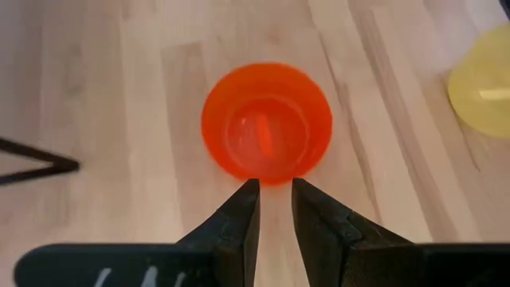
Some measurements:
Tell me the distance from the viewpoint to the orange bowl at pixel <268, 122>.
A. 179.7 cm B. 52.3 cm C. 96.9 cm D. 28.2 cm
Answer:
D.
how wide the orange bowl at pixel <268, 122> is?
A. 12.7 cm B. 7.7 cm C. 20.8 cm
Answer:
A.
